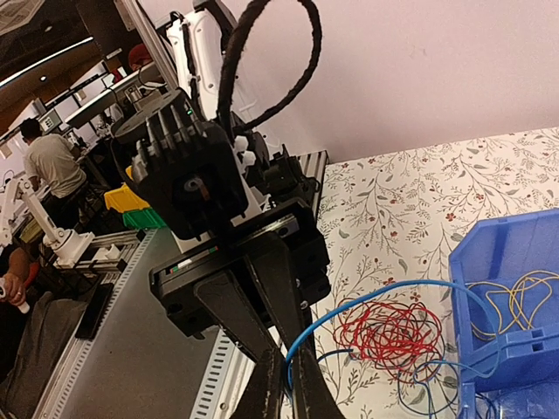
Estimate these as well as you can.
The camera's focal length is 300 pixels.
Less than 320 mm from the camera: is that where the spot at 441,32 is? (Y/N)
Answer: N
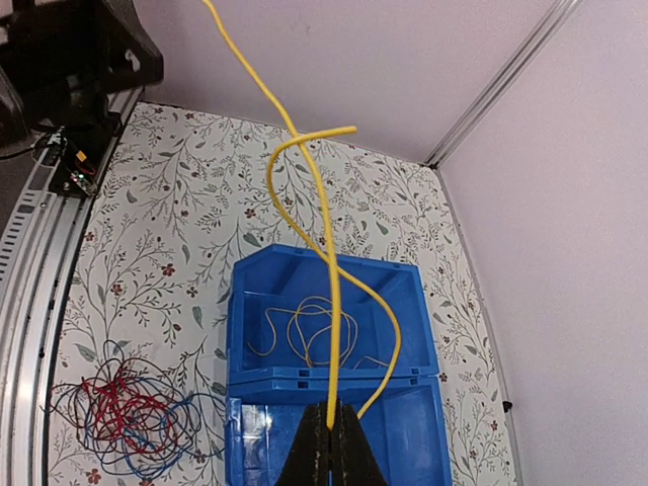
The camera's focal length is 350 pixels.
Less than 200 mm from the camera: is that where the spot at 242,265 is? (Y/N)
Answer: N
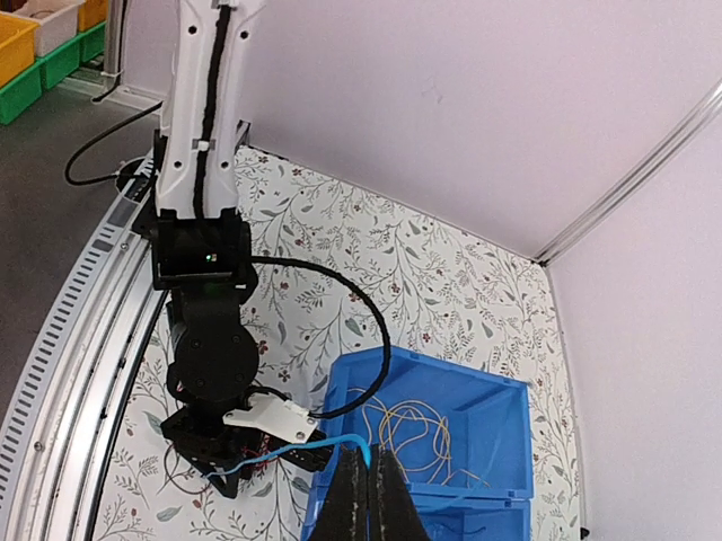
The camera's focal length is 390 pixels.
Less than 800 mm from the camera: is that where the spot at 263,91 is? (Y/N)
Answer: Y
